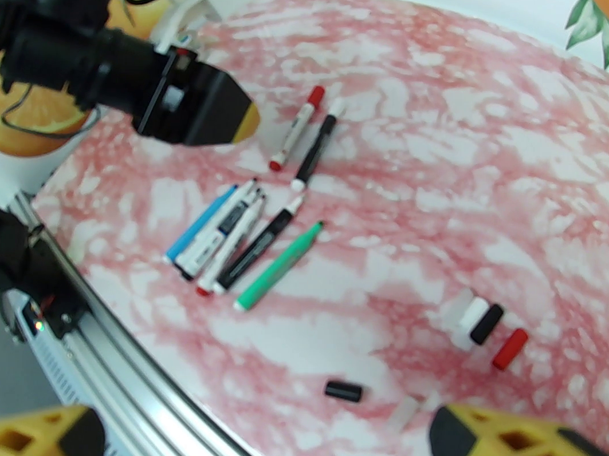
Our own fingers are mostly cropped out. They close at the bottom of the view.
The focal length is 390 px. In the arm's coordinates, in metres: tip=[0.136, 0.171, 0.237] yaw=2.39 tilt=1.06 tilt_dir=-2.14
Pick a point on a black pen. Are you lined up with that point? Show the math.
Black pen: pixel (314, 155)
Going straight down, the gripper lands at: (360, 446)
Error right in the image ≈ -0.015 m
Error up in the image ≈ 0.306 m
Image right, in the arm's axes = (cos(yaw), sin(yaw)) = (cos(2.39), sin(2.39)) = (-0.731, 0.683)
Image up, in the arm's axes = (-sin(yaw), cos(yaw)) = (-0.683, -0.731)
Move = error right · image right + error up · image up = -0.015 · (-0.731, 0.683) + 0.306 · (-0.683, -0.731) = (-0.198, -0.234) m
Target = tip + move = (0.136, 0.171) + (-0.198, -0.234) = (-0.062, -0.063) m
Length of the move = √((-0.198)² + (-0.234)²) = 0.307 m
Lined up (within 0.02 m)? 0.307 ≥ 0.02, so no
